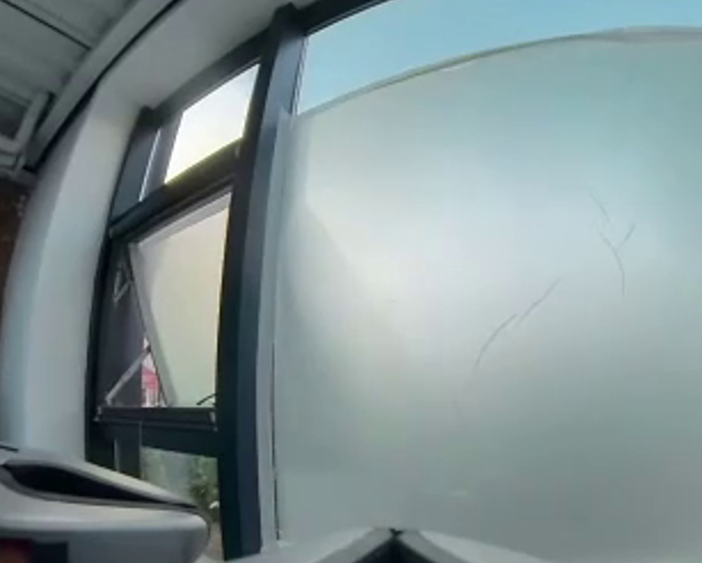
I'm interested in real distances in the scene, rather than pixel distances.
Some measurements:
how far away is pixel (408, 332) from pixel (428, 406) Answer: ~15.8 cm.
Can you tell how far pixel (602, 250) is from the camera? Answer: ~55.6 cm.
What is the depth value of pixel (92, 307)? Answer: ~137.4 cm.
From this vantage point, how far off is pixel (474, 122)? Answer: ~78.7 cm.
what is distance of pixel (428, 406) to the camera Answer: ~63.1 cm.
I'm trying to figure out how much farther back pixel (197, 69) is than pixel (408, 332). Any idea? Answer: ~88.0 cm.
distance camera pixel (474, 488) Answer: ~53.2 cm.
